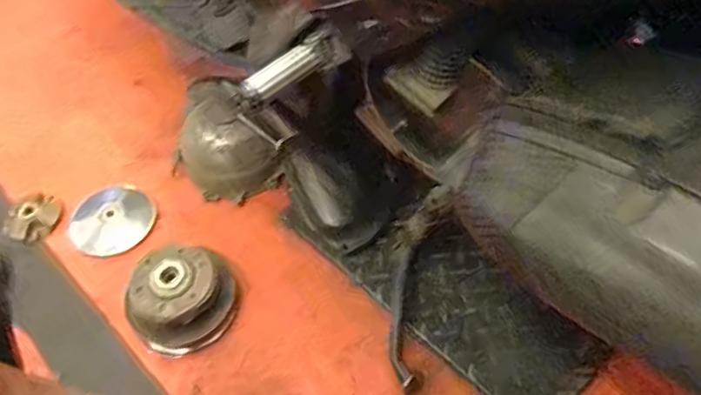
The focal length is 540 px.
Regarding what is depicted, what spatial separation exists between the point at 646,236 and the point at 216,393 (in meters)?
0.590

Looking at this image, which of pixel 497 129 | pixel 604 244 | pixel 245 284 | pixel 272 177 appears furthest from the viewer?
pixel 272 177

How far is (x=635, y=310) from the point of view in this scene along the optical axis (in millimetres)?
311

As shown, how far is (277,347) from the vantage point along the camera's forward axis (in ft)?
2.478

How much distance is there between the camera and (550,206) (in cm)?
34.0

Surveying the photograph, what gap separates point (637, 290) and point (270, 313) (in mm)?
563

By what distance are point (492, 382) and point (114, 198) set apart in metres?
0.645

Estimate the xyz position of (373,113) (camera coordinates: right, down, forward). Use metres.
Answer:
(0.029, -0.107, 0.681)

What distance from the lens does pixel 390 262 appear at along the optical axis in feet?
2.633

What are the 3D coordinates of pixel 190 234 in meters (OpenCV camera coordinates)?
(-0.256, 0.059, 0.859)

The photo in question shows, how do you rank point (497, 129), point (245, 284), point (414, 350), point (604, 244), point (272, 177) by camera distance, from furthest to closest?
point (272, 177), point (245, 284), point (414, 350), point (497, 129), point (604, 244)

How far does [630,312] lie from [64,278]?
0.793 m

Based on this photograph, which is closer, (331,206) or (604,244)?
(604,244)

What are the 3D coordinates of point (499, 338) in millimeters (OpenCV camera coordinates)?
(210, 198, 754)

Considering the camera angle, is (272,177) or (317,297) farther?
(272,177)

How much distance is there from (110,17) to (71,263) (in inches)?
23.60

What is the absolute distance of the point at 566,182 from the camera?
337mm

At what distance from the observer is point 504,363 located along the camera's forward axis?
2.409 feet

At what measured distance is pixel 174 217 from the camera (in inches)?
34.44

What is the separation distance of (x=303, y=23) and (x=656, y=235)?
324mm

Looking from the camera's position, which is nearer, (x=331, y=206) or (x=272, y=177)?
(x=331, y=206)

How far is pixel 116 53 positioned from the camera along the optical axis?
1.076 m

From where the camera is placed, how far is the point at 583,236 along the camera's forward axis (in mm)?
325
